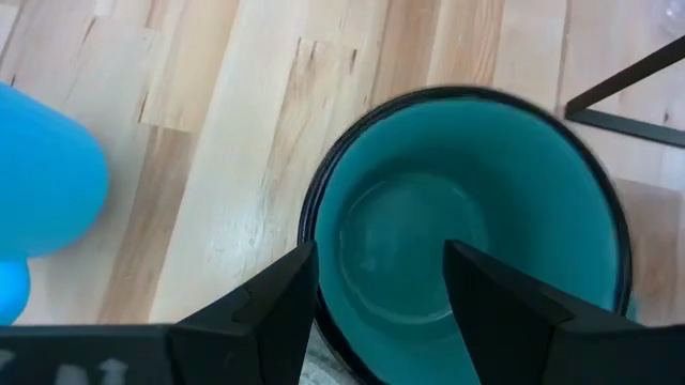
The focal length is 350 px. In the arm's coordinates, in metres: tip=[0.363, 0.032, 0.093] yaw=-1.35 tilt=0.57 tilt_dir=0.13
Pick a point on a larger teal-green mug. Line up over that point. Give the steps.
Larger teal-green mug: at (457, 165)
Spot straight below the gripper: (360, 261)
Offset right in the picture ≈ 0.041 m
Offset up in the picture ≈ 0.041 m
Picture right, in the arm's axes = (cos(yaw), sin(yaw)) = (cos(-1.35), sin(-1.35)) = (0.219, -0.976)
Picture up, in the arm's axes = (-sin(yaw), cos(yaw)) = (0.976, 0.219)
Move = offset right × picture right + offset up × picture up = 0.041 × (0.219, -0.976) + 0.041 × (0.976, 0.219) = (0.049, -0.031) m
Target = tip + move = (0.363, 0.032) + (0.049, -0.031) = (0.412, 0.001) m
Distance to move = √(0.049² + (-0.031)²) = 0.058 m
Lined up to begin with (within 0.02 m)? 0.058 ≥ 0.02, so no
